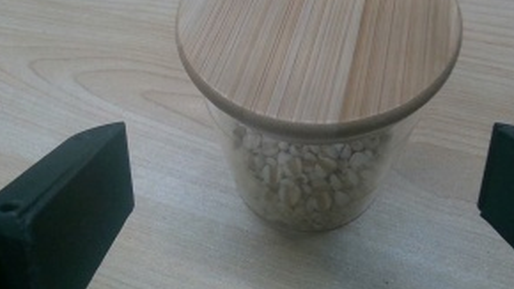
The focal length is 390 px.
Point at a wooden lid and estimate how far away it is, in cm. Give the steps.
Location: (319, 18)
Endpoints: (178, 30), (459, 30)
Size in the image = 459 − 178 = 281 px
Actual size ≈ 6.3 cm
Distance from the camera = focal length × actual size / size in the image = 390 × 6.3 / 281 = 8.7 cm
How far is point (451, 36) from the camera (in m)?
0.084
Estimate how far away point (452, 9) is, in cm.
8.8
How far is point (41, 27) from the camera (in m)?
0.209
